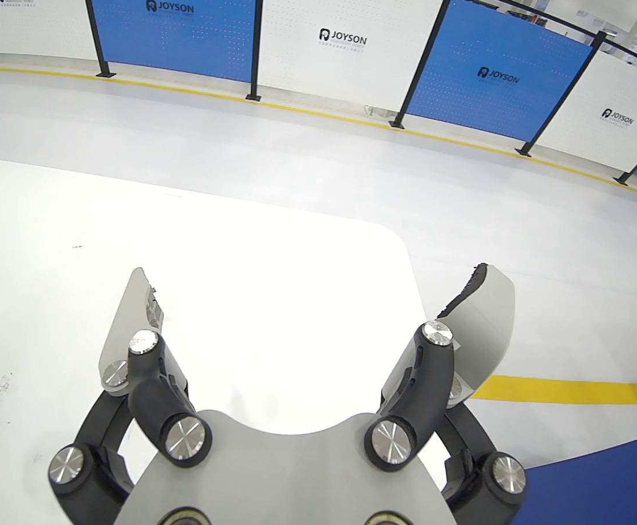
Q: So how far is the spot at <583, 143> from the spot at <561, 314> in m?
A: 2.5 m.
Q: i need the depth for the spot at <561, 314>
Give it in m.
A: 1.4 m.
Q: What's the z-distance of the spot at <32, 119> from the camera in m?
A: 1.5 m.
Q: The spot at <546, 408> is how far from the camera in m?
A: 1.1 m.
Q: How far does the spot at <583, 143> lie from the point of view of this shot in m?
A: 2.8 m.
